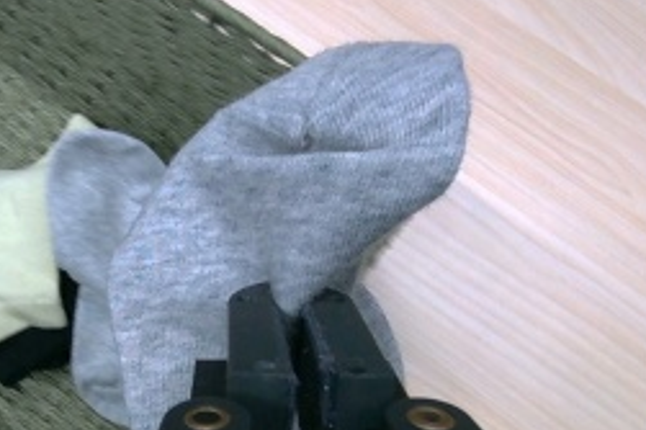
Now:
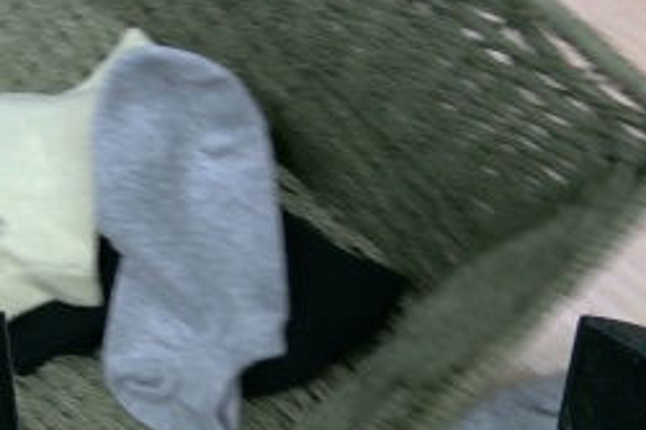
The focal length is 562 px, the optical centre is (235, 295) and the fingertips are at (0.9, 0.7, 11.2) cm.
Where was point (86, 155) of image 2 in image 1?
[44, 211]
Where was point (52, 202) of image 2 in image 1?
[22, 249]
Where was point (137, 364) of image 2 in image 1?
[99, 370]
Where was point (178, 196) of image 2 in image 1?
[115, 234]
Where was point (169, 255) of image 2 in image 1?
[111, 278]
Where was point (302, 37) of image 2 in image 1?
[204, 109]
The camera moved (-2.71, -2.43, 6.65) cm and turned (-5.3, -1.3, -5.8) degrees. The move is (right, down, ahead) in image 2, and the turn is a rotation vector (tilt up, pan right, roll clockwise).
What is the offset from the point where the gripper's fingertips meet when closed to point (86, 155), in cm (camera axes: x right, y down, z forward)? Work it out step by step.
Match in image 1: (44, 211)
Lens distortion: small
Corrected for the turn = (44, 211) rotated by (5.3, 1.3, 5.8) degrees = (67, 139)
Disparity in x = 67 - 86 = -19 px
Pixels from centre = 67 - 235 = -168 px
Depth = (focal length · move right - pixels from centre · move ahead) / disparity = (562 · (-2.71) - (-168) · 6.65) / (-19) = (-1523.02 - (-1117.2)) / (-19) = -405.82 / (-19) = 21.4 cm
Right of the camera = (x - centre x) · depth / focal length = (86 - 235) · 21.4 / 562 = -5.7 cm
Down from the camera = (y - centre y) · depth / focal length = (155 - 295) · 21.4 / 562 = -5.3 cm
From the fingertips = (right, down, depth) - fingertips = (-5.7, -5.3, 21.4) - (0.9, 0.7, 11.2) = (-6.6, -6.0, 10.2) cm
Between the fingers? no
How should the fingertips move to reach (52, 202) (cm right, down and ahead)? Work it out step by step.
Match in image 1: (22, 249)
Lens distortion: small
Corrected for the turn = (22, 249) rotated by (5.3, 1.3, 5.8) degrees = (42, 176)
Disparity in y = 176 - 202 = -26 px
Pixels from centre = 176 - 295 = -119 px
Depth = (focal length · move down - pixels from centre · move ahead) / disparity = (562 · (-2.43) - (-119) · 6.65) / (-26) = (-1365.66 - (-791.35)) / (-26) = -574.31 / (-26) = 22.1 cm
Right of the camera = (x - centre x) · depth / focal length = (52 - 235) · 22.1 / 562 = -7.2 cm
Down from the camera = (y - centre y) · depth / focal length = (202 - 295) · 22.1 / 562 = -3.7 cm
From the fingertips = (right, down, depth) - fingertips = (-7.2, -3.7, 22.1) - (0.9, 0.7, 11.2) = (-8.1, -4.4, 10.9) cm
Between the fingers? no
